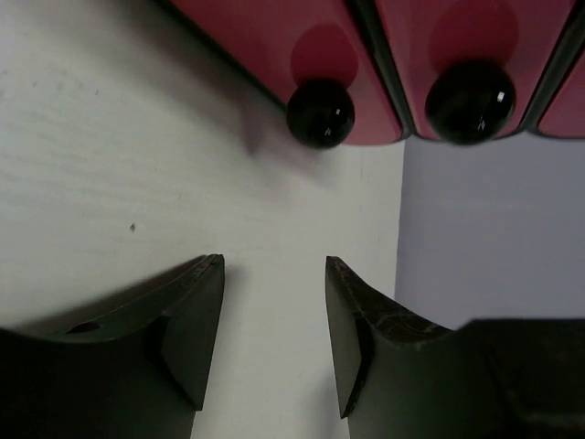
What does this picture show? A dark two-fingered gripper faces a pale surface, with red panels bearing round black knobs at the top.
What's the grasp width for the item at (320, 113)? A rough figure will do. 29 mm
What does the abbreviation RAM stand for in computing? Random access memory
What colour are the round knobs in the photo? Black
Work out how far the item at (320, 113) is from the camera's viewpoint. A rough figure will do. 148 mm
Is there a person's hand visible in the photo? No, there is no hand in view.
